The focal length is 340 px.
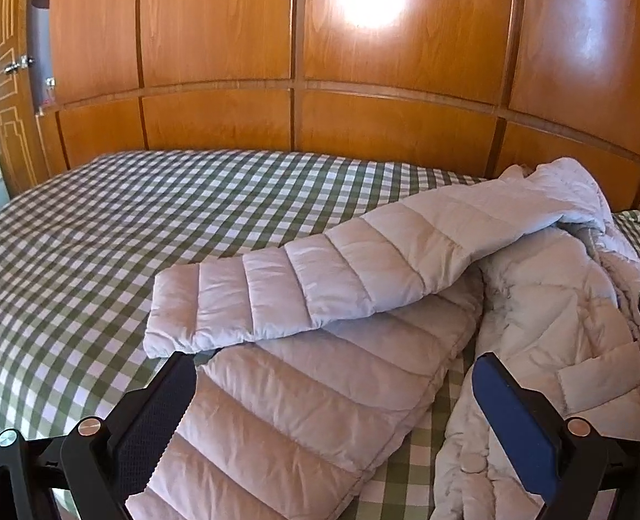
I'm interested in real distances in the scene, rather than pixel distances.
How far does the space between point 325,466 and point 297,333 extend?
0.356 ft

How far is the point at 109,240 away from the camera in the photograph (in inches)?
15.74

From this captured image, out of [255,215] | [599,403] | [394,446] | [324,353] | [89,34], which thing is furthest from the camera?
[89,34]

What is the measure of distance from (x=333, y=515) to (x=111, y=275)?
333 millimetres

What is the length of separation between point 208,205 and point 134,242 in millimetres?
126

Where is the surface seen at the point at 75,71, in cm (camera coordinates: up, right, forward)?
(51.8, -68.0, 64.2)

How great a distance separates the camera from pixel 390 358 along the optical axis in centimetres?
24.5

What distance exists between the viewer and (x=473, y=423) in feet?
0.594

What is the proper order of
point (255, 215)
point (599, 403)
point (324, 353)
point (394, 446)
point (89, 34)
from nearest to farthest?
1. point (599, 403)
2. point (394, 446)
3. point (324, 353)
4. point (255, 215)
5. point (89, 34)

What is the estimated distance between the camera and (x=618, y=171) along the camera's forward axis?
52.5 cm

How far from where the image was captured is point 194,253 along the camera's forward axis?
0.382 metres

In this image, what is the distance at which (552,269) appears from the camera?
0.694ft

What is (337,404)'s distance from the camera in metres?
0.211

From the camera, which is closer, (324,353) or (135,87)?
(324,353)

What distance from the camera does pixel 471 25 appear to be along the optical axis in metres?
0.459

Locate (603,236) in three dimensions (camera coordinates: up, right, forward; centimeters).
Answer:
(2.5, 28.6, 25.3)

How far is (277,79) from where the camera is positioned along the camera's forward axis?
60.7 cm

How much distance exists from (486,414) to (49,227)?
0.593 metres

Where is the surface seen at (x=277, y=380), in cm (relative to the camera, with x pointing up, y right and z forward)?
(-8.3, -3.0, 22.3)

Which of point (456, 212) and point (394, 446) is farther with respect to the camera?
point (456, 212)

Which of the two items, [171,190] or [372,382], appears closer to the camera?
[372,382]

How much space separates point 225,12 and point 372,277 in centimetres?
61.8

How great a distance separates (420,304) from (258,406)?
0.163m
